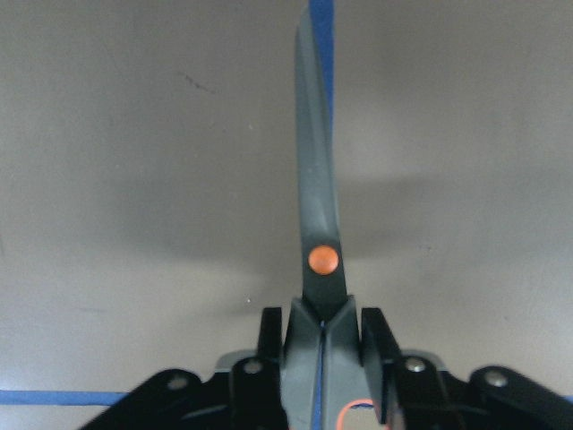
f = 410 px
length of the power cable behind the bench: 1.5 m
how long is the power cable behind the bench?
it's 1.5 m long
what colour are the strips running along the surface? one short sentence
the strips are blue.
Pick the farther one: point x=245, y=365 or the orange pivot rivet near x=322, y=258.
I think the orange pivot rivet near x=322, y=258.
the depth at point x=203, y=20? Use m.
Its depth is about 0.167 m.
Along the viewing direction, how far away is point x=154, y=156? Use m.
I'd say 0.185 m.
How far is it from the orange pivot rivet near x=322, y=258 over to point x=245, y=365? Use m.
Around 0.044 m, point to point.
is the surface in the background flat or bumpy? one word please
flat
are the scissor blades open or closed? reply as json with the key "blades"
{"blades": "closed"}
